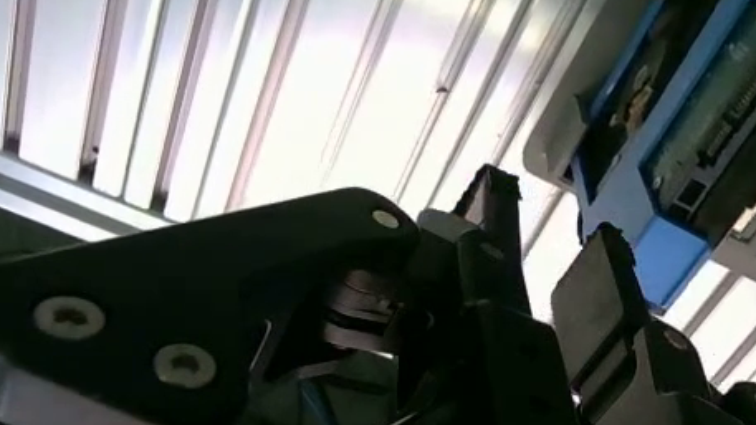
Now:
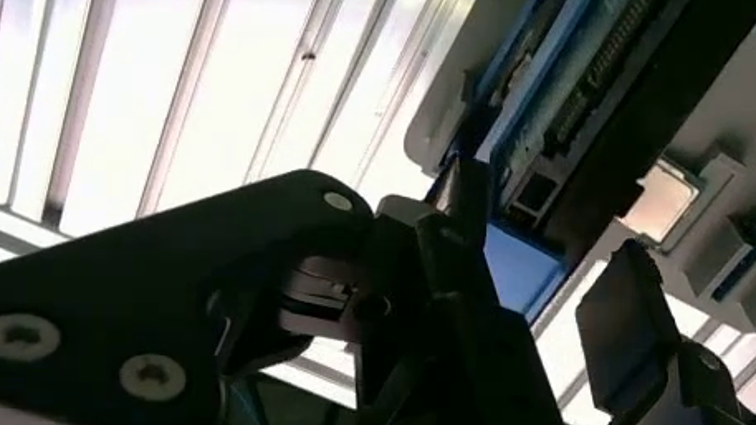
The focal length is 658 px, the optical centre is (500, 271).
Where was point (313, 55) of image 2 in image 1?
[446, 89]
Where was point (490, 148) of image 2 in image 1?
[636, 162]
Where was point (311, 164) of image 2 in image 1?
[443, 180]
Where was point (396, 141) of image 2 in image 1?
[515, 157]
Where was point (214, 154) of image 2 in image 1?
[362, 176]
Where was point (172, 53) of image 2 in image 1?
[333, 95]
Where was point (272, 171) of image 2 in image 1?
[409, 187]
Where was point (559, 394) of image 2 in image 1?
hidden
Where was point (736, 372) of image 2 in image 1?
out of view
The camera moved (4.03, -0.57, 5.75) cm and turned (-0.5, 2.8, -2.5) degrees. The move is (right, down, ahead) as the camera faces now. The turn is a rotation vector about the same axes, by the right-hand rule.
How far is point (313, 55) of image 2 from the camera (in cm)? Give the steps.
Same point in image 1: (446, 89)
Lens distortion: small
Corrected for the turn = (446, 89) rotated by (0.5, -2.8, 2.5) degrees = (422, 79)
Parallax in x = 422 - 313 = 109 px
Pixels from centre = 422 - 500 = -78 px
Depth = (focal length * move right - pixels from centre * move ahead) / parallax = (658 * 4.03 - (-78) * 5.75) / 109 = (2651.74 - (-448.5)) / 109 = 3100.24 / 109 = 28.4 cm
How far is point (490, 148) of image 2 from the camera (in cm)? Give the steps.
Same point in image 1: (636, 162)
Lens distortion: small
Corrected for the turn = (636, 162) rotated by (0.5, -2.8, 2.5) degrees = (608, 162)
Parallax in x = 608 - 490 = 118 px
Pixels from centre = 608 - 500 = 108 px
Depth = (focal length * move right - pixels from centre * move ahead) / parallax = (658 * 4.03 - 108 * 5.75) / 118 = (2651.74 - 621) / 118 = 2030.74 / 118 = 17.2 cm
